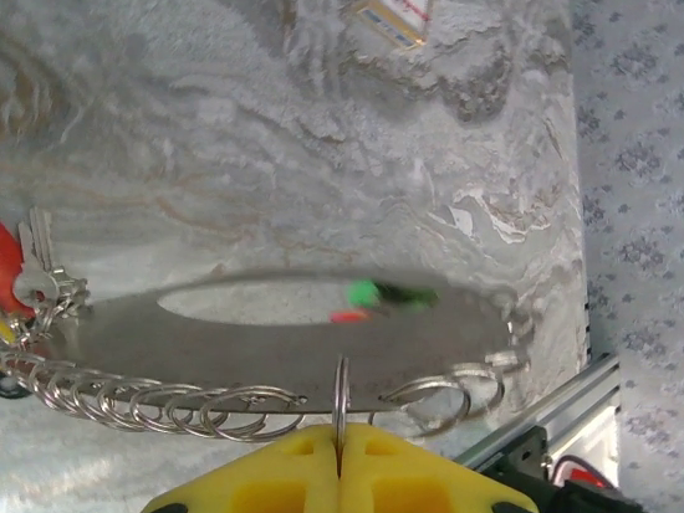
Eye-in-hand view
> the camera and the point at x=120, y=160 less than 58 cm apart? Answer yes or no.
yes
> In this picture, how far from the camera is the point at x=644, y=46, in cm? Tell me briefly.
Relative to the camera, the point at x=644, y=46 sits at a depth of 57.9 cm.
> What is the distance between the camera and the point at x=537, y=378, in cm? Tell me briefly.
Relative to the camera, the point at x=537, y=378 sits at a depth of 50.9 cm.
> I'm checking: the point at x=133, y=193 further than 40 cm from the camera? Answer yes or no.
no
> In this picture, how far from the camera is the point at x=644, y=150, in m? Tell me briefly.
The point at x=644, y=150 sits 0.593 m from the camera.
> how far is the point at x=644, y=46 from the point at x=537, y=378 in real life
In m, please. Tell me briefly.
Taking depth into account, the point at x=537, y=378 and the point at x=644, y=46 are 0.407 m apart.
